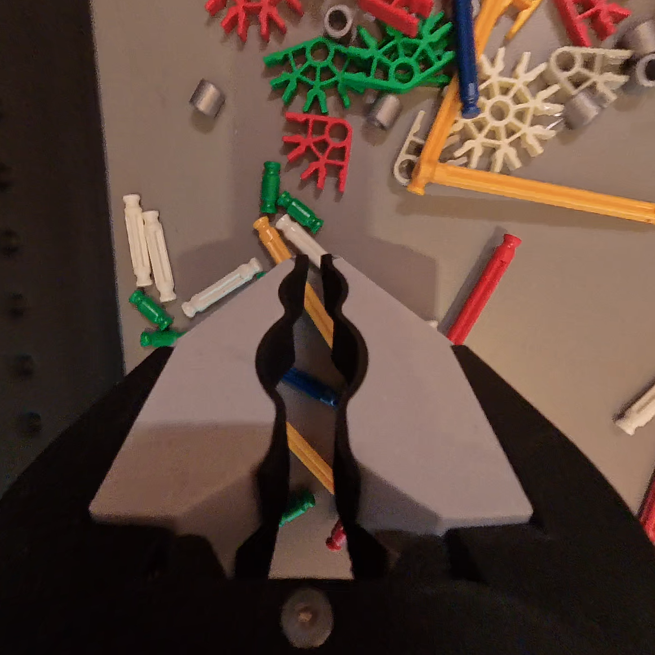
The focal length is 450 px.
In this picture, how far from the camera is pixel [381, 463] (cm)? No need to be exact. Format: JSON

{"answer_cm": 7}

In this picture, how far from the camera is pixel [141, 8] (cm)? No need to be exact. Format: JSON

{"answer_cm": 15}

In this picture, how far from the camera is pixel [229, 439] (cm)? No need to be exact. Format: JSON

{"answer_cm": 7}

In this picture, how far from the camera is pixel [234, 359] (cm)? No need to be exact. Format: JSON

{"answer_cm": 9}

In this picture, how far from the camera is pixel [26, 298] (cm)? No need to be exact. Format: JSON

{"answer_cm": 15}

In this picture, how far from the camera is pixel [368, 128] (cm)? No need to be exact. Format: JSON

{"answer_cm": 15}

